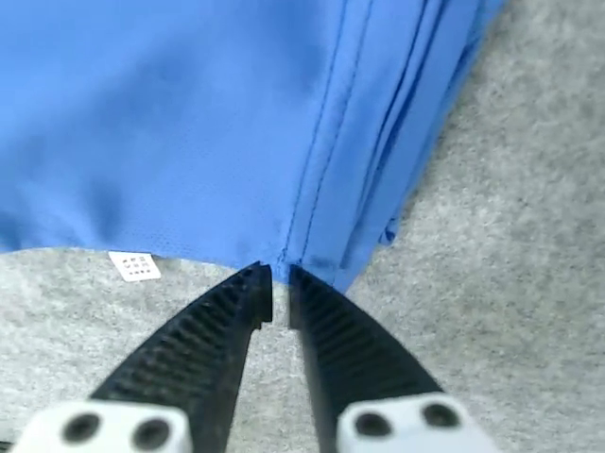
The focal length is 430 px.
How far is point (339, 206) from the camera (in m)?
0.134
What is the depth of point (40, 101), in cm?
13.2
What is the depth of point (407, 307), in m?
0.170
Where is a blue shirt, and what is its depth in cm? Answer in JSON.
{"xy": [190, 124], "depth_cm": 13.4}
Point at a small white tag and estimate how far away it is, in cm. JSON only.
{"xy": [135, 267], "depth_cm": 17.1}
